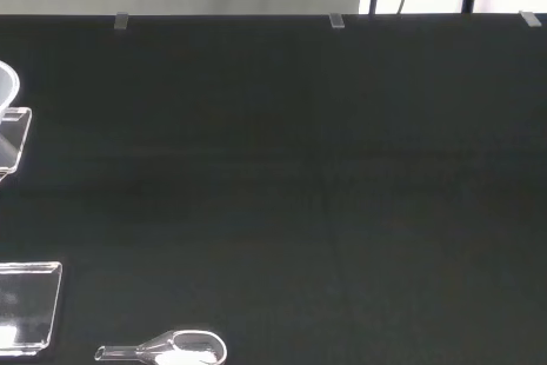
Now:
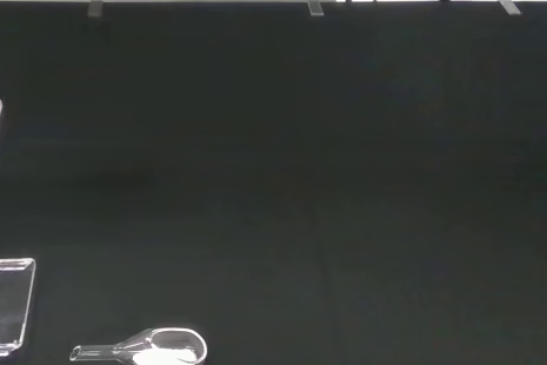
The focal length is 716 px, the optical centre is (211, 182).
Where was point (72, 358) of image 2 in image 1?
[97, 358]
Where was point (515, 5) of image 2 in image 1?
[536, 17]
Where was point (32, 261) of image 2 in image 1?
[59, 265]
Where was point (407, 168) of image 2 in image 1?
[426, 178]
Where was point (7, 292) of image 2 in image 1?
[35, 294]
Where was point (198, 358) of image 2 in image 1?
[218, 360]
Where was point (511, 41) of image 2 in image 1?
[531, 53]
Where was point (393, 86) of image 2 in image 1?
[413, 96]
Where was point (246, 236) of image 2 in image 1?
[266, 242]
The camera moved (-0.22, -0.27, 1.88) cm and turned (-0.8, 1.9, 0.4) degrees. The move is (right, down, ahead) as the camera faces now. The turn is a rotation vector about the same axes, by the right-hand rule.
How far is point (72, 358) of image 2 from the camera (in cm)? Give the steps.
In image 1: (97, 358)
Lens distortion: small
With the camera's turn undone = (97, 358) rotated by (0.8, -1.9, -0.4) degrees = (74, 349)
Parallax in y = 349 - 358 = -9 px, too small to triangulate
Estimated depth ≈ 57.0 cm
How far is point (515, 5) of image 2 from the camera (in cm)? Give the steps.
In image 1: (536, 17)
Lens distortion: small
With the camera's turn undone = (536, 17) rotated by (0.8, -1.9, -0.4) degrees = (508, 7)
Parallax in x = 508 - 515 = -7 px, too small to triangulate
Estimated depth ≈ 105.6 cm
